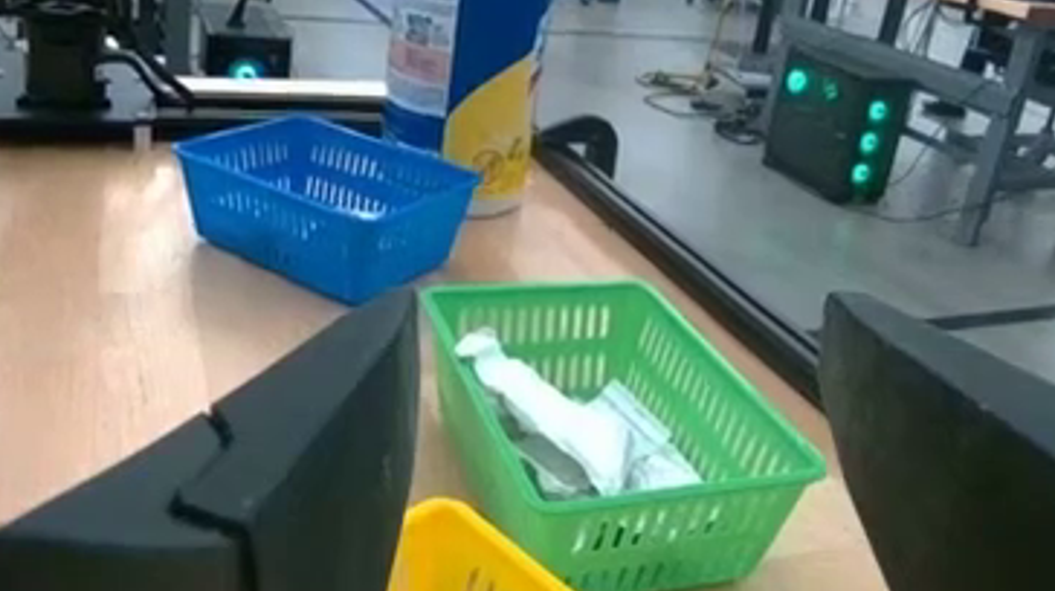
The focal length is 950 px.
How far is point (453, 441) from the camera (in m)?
0.421
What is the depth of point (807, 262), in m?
2.550
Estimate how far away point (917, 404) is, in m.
0.082
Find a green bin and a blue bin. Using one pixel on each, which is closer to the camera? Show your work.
Green bin: pixel (630, 546), depth ≈ 33.6 cm
Blue bin: pixel (340, 236), depth ≈ 51.3 cm
Depths: 33.6 < 51.3
Closer: green bin
